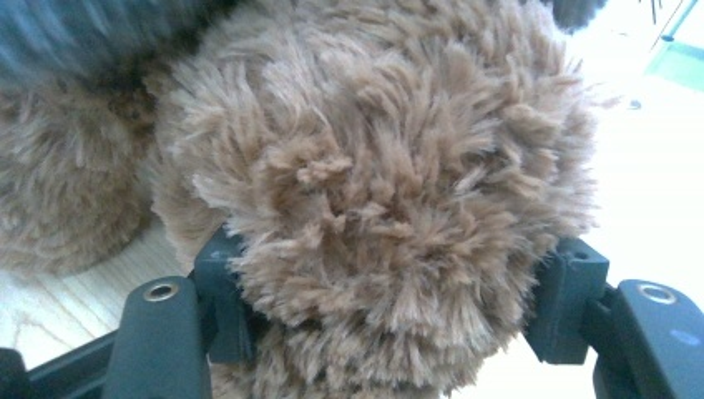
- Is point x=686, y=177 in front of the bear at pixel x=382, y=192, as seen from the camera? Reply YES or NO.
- NO
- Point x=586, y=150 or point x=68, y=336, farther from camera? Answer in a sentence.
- Between point x=586, y=150 and point x=68, y=336, the greater distance from the camera belongs to point x=68, y=336.
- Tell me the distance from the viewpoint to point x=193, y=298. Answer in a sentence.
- Seen from the camera, point x=193, y=298 lies at a depth of 65 mm.
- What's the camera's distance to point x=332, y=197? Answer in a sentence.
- The camera is separated from point x=332, y=197 by 68 mm.
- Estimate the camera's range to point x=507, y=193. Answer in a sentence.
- The depth at point x=507, y=193 is 69 mm.
